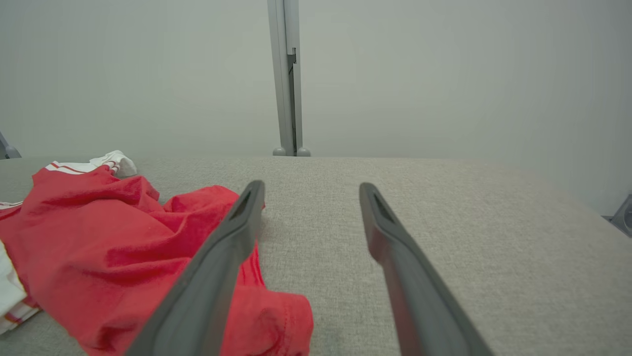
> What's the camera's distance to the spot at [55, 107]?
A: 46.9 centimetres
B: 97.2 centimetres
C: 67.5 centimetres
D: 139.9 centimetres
C
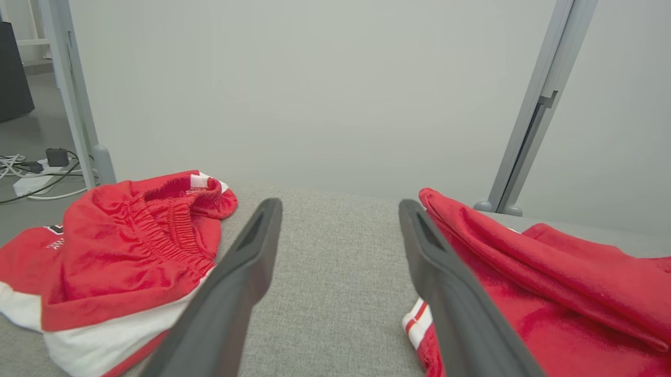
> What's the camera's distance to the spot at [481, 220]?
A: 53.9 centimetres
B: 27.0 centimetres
B
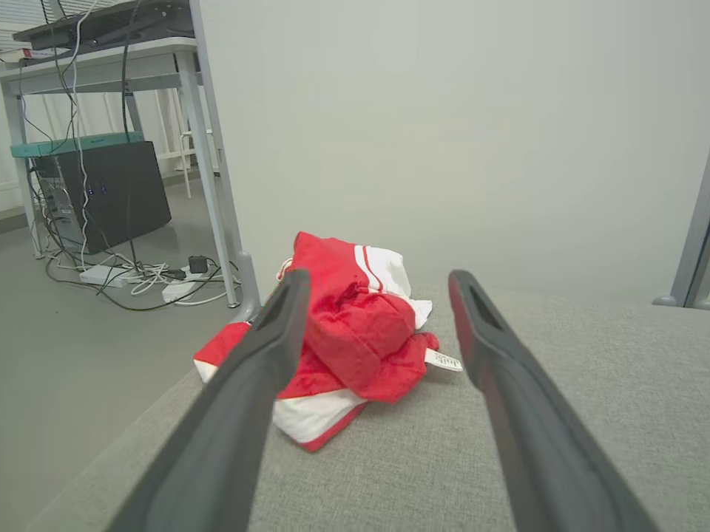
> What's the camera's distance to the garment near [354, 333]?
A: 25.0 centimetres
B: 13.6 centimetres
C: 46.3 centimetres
A
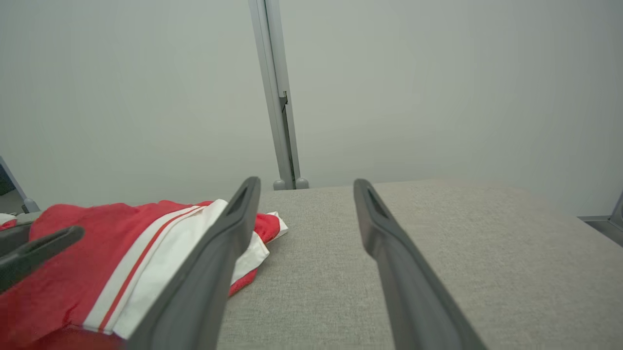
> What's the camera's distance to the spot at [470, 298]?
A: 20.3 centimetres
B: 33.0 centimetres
A
